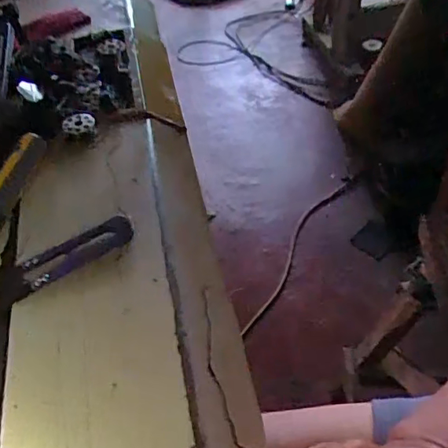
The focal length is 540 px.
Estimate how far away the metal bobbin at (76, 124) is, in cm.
41.0
